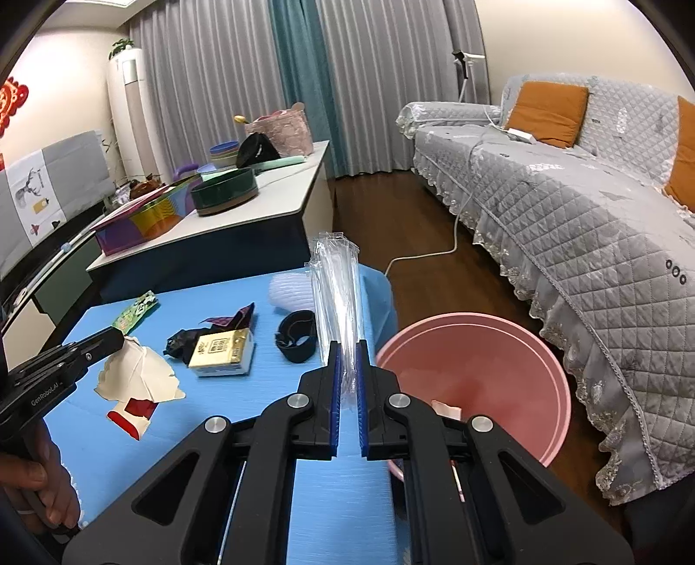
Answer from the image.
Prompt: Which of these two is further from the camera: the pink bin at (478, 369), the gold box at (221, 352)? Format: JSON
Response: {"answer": "pink bin"}

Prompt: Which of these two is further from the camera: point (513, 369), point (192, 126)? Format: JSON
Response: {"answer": "point (192, 126)"}

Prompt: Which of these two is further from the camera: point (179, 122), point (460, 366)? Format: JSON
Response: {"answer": "point (179, 122)"}

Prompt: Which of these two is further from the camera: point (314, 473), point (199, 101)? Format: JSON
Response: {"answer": "point (199, 101)"}

